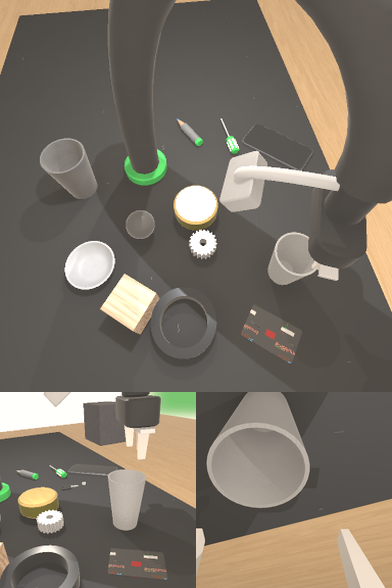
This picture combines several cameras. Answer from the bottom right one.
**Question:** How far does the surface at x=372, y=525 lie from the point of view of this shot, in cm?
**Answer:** 130.4

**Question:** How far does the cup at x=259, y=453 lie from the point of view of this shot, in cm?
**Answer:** 21.9

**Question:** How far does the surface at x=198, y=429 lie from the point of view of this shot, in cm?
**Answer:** 24.3

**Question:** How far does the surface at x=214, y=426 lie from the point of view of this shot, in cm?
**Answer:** 24.2

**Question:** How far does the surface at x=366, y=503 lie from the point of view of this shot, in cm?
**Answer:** 32.2

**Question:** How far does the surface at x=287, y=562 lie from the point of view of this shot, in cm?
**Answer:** 148.8

